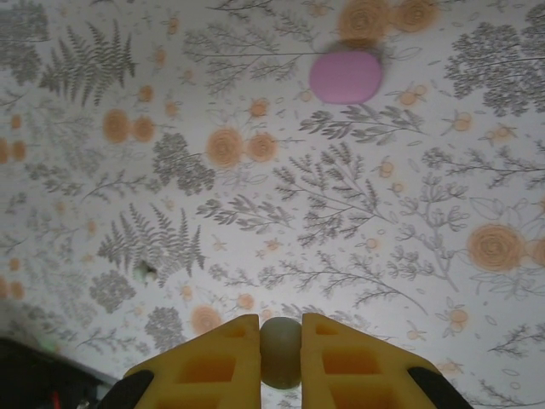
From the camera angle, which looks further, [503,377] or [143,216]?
[143,216]

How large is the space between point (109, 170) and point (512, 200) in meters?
0.41

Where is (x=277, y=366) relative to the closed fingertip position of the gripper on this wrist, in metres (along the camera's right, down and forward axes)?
(-0.001, 0.005, -0.011)

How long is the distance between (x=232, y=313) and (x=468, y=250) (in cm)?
23.8

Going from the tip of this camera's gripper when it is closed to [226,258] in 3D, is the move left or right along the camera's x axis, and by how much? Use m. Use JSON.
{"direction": "left", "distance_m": 0.052}

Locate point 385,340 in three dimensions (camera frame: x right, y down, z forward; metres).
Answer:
(0.102, 0.126, 0.305)

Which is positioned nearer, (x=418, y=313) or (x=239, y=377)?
(x=239, y=377)

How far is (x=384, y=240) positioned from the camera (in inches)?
11.73

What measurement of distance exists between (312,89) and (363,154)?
73 mm

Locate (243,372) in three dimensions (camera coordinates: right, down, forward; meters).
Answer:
(-0.006, 0.032, 0.063)

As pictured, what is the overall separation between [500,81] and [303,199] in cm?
18.6

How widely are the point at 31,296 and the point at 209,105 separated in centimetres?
38.6

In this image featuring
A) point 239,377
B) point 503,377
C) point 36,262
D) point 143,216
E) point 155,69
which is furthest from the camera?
point 36,262

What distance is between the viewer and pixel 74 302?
0.44 meters

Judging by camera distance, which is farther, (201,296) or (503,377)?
(201,296)

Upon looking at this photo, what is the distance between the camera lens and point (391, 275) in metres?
0.30

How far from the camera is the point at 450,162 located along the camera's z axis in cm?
27.4

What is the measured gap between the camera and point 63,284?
17.60 inches

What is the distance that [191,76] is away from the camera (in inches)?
13.78

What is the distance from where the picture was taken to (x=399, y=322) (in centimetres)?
29.9

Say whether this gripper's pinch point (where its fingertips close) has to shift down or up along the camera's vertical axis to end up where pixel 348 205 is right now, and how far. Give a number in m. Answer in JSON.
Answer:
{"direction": "up", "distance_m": 0.034}

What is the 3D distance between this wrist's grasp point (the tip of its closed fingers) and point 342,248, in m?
0.23

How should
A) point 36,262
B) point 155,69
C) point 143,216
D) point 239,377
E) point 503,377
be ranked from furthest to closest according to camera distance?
point 36,262, point 143,216, point 155,69, point 503,377, point 239,377

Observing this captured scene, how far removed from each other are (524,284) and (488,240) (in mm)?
43

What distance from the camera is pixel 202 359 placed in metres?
0.07

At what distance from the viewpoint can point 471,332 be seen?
0.918 ft

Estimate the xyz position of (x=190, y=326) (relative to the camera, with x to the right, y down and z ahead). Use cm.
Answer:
(-9.7, 14.0, 38.0)
